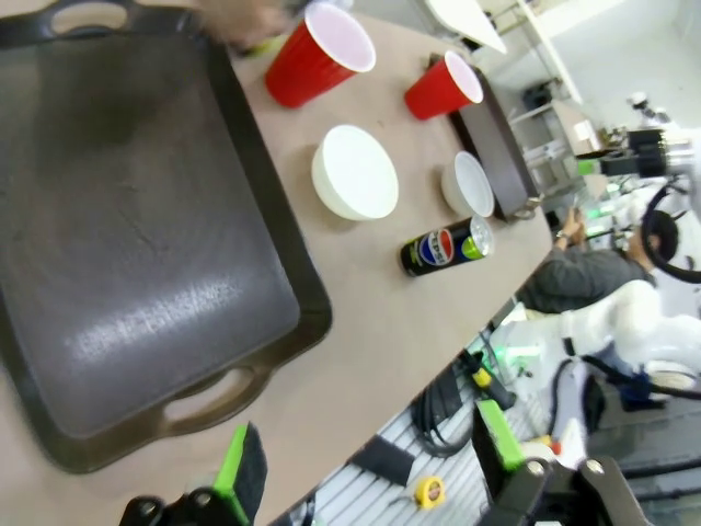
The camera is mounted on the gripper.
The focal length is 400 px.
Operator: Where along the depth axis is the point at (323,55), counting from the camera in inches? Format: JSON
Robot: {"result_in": 13.8}
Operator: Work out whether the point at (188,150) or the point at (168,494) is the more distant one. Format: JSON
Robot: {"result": "point at (188,150)"}
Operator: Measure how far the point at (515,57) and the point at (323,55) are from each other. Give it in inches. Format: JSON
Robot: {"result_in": 187.8}
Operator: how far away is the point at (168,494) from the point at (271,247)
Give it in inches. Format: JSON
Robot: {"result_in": 9.7}
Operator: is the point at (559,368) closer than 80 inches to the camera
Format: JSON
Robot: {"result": true}
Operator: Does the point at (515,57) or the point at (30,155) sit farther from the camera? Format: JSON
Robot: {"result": "point at (515,57)"}
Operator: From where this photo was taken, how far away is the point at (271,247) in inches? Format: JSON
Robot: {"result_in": 15.2}
